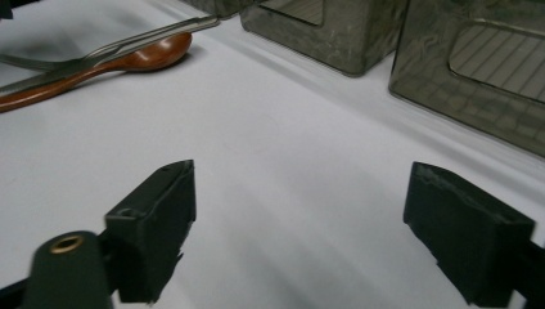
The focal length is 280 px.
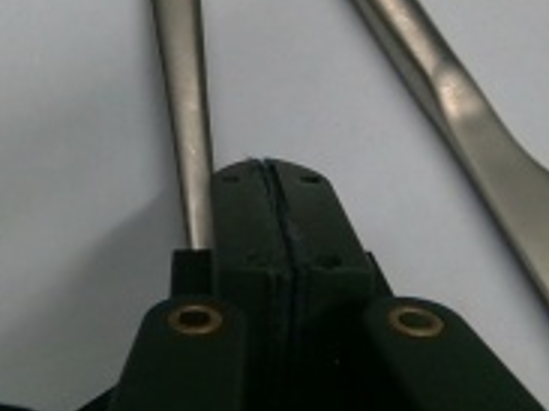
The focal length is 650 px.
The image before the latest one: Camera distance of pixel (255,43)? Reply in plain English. About 0.266 metres from the camera.
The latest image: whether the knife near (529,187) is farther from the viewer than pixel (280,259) yep
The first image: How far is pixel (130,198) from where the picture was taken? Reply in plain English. That's 0.068 metres.
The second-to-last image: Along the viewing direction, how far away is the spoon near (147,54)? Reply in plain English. 0.250 metres, roughly.
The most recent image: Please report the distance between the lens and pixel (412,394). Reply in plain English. It's 0.063 metres away.
